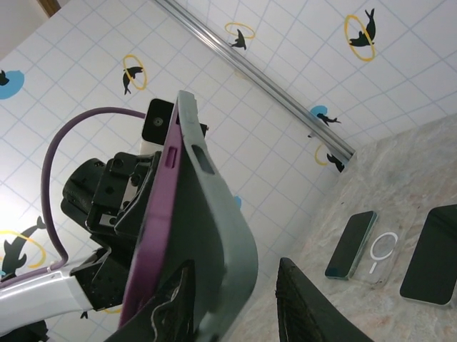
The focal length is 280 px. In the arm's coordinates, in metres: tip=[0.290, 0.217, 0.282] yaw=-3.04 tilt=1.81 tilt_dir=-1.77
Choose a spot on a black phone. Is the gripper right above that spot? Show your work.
Black phone: at (432, 265)
Spot straight below the gripper: below the picture
Offset right in the picture ≈ 0.077 m
Offset up in the picture ≈ 0.253 m
Picture right, in the arm's axes = (cos(yaw), sin(yaw)) = (cos(-3.04), sin(-3.04)) = (-0.995, -0.101)
Picture up, in the arm's axes = (-sin(yaw), cos(yaw)) = (0.101, -0.995)
Move = offset right × picture right + offset up × picture up = 0.077 × (-0.995, -0.101) + 0.253 × (0.101, -0.995) = (-0.051, -0.260) m
Target = tip + move = (0.290, 0.217) + (-0.051, -0.260) = (0.239, -0.043) m
Distance to move = √((-0.051)² + (-0.260)²) = 0.265 m
Lined up (within 0.02 m)? 0.265 ≥ 0.02, so no
